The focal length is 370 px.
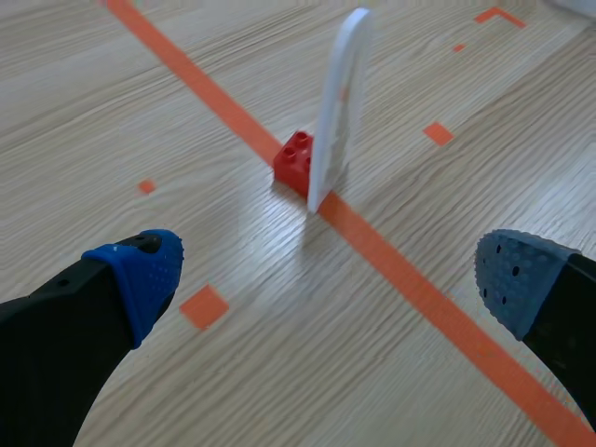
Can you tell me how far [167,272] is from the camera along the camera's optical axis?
0.337 ft

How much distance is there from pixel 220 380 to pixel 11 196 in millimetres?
173

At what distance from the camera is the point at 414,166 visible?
0.264 metres

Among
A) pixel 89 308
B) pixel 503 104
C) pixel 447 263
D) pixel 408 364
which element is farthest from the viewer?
pixel 503 104

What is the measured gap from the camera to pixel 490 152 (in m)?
0.279

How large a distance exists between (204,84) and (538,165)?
266 millimetres

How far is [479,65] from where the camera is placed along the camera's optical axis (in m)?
0.332

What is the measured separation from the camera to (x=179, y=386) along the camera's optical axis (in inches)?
7.10

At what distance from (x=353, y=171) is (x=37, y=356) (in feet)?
0.719

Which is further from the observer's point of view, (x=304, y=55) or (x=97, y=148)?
(x=304, y=55)

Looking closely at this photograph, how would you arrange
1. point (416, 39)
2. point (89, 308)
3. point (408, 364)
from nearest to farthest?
point (89, 308), point (408, 364), point (416, 39)

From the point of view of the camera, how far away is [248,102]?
28.0cm

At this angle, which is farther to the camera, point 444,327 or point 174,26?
point 174,26

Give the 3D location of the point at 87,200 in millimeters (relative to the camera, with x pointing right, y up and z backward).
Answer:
(-133, 19, -226)

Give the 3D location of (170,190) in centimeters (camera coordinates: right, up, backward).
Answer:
(-8.4, 2.6, -23.5)

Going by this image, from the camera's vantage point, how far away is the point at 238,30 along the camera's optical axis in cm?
32.4

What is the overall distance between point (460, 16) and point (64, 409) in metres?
0.445

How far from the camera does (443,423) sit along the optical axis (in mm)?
183

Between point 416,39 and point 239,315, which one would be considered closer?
point 239,315

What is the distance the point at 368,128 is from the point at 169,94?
0.154 meters

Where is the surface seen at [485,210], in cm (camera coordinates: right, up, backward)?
(12.7, 1.4, -25.1)

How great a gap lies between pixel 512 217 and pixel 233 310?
0.197m

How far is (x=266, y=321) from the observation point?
0.200 meters
